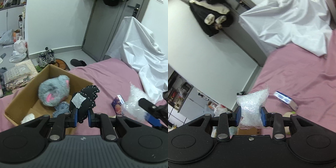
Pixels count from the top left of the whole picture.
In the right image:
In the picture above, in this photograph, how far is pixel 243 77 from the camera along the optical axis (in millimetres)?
1529

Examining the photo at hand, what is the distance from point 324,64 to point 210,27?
4.302 ft

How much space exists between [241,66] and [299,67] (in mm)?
1253

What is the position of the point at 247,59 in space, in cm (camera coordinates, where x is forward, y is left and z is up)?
(159.0, 6.8, 40.9)

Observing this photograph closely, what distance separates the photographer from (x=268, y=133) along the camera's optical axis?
0.272 m

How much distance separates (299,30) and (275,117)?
0.543 meters

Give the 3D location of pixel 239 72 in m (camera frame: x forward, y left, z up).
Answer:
(1.500, 0.191, 0.181)

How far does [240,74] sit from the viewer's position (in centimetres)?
150.7

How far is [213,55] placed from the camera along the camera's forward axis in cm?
127.6

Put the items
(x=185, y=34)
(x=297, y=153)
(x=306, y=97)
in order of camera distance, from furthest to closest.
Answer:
(x=185, y=34), (x=306, y=97), (x=297, y=153)

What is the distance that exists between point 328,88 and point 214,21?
49.49 inches

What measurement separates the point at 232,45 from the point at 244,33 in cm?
32.3

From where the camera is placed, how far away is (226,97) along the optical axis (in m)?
1.363

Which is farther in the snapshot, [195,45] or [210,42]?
[210,42]

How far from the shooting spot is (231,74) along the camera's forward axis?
142.8 cm

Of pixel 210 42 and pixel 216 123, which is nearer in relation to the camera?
pixel 216 123

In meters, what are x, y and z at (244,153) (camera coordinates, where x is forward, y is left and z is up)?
(0.042, 0.004, -0.037)

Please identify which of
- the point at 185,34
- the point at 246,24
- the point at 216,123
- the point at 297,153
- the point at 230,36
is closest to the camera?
the point at 297,153

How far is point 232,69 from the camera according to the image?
143.8 centimetres

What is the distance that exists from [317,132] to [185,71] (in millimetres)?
1375

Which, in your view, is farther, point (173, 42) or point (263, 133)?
point (173, 42)

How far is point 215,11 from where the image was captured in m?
0.829
